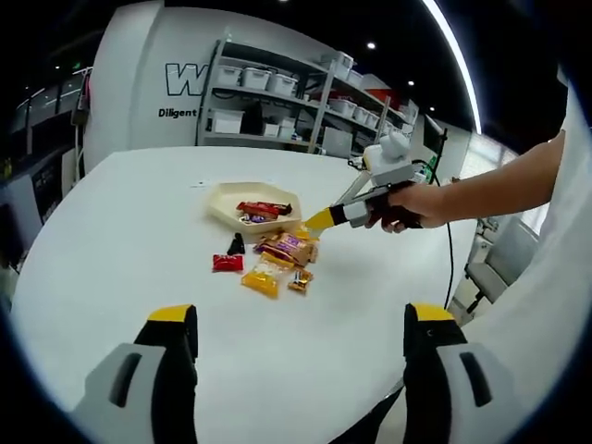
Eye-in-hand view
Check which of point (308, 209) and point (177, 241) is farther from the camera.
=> Point (308, 209) is deeper.
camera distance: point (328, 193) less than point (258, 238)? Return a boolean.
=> False
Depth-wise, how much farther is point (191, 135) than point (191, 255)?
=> Something like 1861 mm.
